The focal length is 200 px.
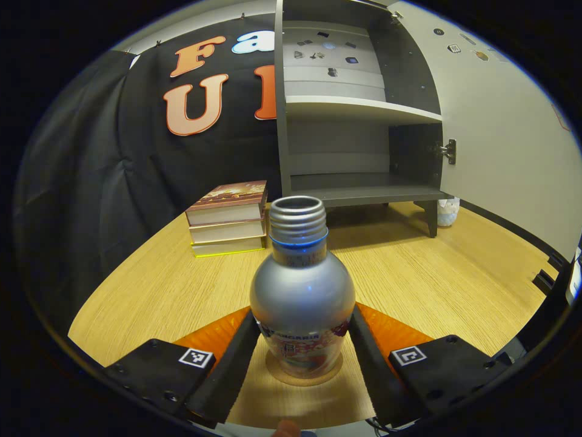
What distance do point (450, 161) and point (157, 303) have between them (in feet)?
2.225

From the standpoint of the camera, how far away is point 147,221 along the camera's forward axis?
806 mm

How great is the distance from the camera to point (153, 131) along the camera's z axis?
2.301 ft

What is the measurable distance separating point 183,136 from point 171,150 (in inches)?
4.02

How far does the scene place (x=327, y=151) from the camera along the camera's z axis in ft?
1.920

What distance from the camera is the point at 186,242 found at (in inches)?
21.21

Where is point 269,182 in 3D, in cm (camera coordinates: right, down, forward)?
(-9.3, -17.1, 82.4)

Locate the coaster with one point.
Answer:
[304, 380]

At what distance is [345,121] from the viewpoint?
510mm

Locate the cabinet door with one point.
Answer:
[508, 145]

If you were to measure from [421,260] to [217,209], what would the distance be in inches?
18.44

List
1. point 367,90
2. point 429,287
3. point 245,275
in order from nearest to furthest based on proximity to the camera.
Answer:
point 429,287 < point 245,275 < point 367,90

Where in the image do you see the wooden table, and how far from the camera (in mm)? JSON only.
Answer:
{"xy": [156, 291], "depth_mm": 312}

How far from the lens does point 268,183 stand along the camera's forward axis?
82.4cm

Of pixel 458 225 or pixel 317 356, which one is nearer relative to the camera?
pixel 317 356

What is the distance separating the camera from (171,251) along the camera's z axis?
48.1 centimetres

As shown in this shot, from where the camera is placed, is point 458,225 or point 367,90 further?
point 367,90

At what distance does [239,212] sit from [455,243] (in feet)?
1.803

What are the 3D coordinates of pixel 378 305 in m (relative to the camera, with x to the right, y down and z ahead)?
(0.135, 0.155, 0.258)

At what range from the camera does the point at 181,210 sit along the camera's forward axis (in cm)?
88.9
